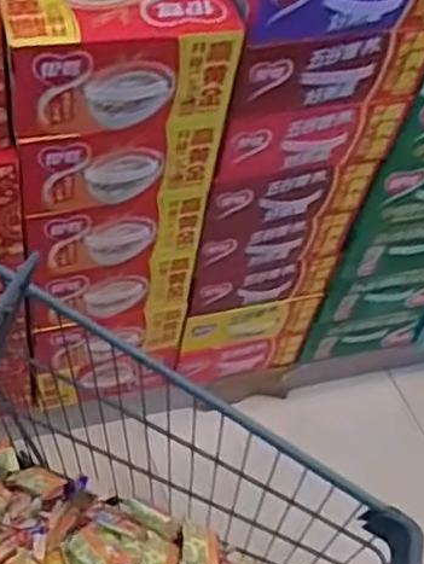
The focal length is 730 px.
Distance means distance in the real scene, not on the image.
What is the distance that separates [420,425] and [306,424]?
0.290 m

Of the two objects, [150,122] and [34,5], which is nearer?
[34,5]

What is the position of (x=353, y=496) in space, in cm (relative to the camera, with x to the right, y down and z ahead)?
(14.1, 21.5, 73.0)

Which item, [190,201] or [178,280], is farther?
[178,280]

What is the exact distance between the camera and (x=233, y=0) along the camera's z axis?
3.274 feet

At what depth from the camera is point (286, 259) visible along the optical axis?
131.0 centimetres

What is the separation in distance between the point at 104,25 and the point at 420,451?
1.073 m

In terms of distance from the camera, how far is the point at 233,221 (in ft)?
3.927

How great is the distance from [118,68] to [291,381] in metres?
0.894

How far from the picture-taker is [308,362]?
5.226 feet

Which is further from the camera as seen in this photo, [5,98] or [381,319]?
[381,319]

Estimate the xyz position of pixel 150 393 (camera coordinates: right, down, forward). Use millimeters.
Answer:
(-122, 221, 1441)

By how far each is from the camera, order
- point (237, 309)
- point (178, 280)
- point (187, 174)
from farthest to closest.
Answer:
point (237, 309), point (178, 280), point (187, 174)

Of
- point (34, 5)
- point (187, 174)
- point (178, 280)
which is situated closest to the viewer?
point (34, 5)

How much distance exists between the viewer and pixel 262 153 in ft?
3.641

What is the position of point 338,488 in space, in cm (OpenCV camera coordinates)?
(12.8, 20.9, 73.8)

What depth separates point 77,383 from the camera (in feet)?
4.439

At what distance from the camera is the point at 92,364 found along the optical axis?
4.343 feet

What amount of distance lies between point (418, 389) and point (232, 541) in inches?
38.41

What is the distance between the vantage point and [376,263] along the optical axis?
4.585ft

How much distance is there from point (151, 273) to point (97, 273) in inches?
3.74

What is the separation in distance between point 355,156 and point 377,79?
0.410ft

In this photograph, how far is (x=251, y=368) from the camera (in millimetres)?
1528
